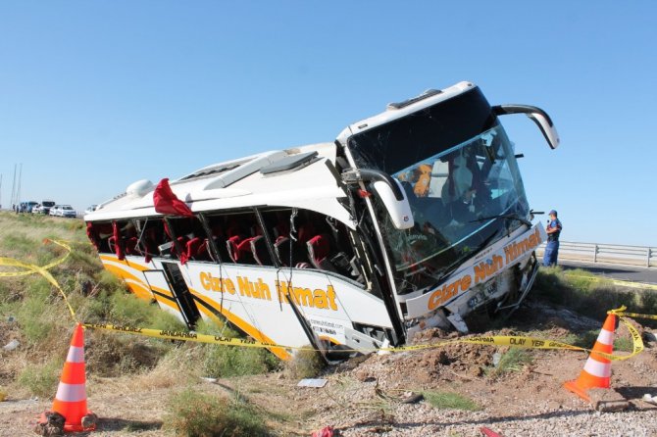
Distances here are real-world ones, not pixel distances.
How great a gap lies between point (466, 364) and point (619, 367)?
58.2 inches

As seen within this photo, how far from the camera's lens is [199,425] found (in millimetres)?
4516

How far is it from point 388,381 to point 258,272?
2.86 m

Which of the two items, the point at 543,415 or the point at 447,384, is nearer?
the point at 543,415

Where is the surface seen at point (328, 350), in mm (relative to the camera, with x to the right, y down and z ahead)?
(-6, 1641, 7121)

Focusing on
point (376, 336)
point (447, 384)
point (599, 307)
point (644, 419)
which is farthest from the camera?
point (599, 307)

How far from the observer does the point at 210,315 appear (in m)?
9.68

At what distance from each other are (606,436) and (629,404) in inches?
26.7

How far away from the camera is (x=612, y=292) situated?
1059 centimetres

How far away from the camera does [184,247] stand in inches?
389

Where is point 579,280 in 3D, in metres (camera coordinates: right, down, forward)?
(5.28, 1.31, 12.05)

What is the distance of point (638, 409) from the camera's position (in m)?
4.80

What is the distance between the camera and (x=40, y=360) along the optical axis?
918 cm

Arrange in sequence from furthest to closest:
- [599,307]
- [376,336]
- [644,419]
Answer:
[599,307] → [376,336] → [644,419]

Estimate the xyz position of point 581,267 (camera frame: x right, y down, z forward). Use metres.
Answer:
(10.21, 1.96, 23.16)

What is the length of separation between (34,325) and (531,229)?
8392mm

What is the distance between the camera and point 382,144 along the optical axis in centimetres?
650

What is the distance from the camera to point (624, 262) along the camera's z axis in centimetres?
2733

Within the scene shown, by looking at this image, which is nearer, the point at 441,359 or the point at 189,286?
the point at 441,359

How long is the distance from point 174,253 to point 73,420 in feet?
17.2

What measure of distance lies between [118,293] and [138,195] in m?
2.28

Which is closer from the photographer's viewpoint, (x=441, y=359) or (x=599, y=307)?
(x=441, y=359)

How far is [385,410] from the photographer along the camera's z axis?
17.0 feet
